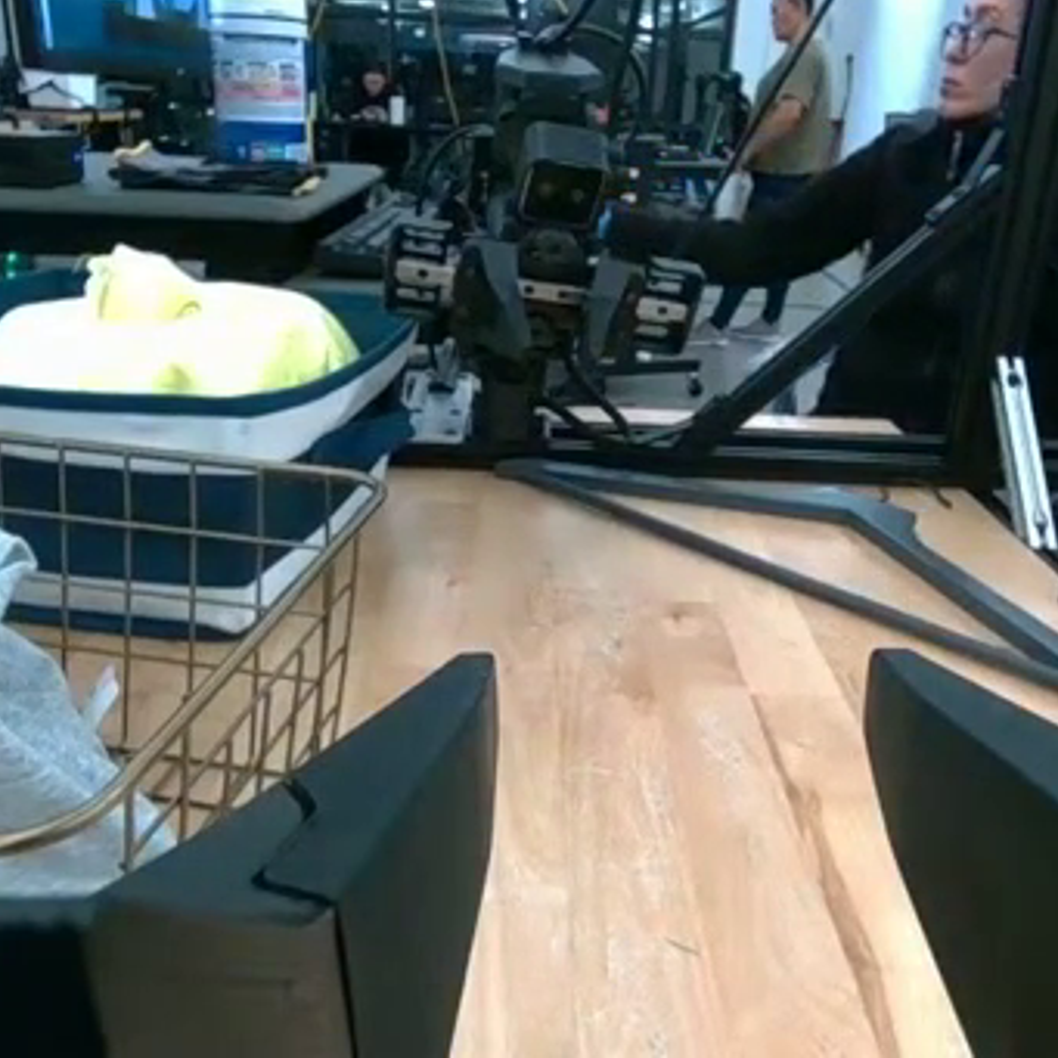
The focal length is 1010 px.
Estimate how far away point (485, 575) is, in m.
0.595
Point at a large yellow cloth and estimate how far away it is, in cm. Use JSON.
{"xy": [162, 333], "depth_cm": 48.1}
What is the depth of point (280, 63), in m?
1.150
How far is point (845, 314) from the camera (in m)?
0.734
